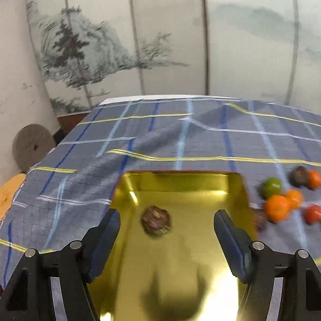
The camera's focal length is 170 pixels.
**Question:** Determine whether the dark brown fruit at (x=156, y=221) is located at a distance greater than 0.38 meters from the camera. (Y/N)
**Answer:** N

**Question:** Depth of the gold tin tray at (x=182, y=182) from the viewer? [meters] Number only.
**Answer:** 0.246

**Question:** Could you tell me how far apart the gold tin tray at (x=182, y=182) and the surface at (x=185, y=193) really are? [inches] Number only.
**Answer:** 1.0

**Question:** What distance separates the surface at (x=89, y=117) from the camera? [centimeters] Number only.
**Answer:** 53.2

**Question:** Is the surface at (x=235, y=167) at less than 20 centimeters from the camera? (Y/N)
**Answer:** N

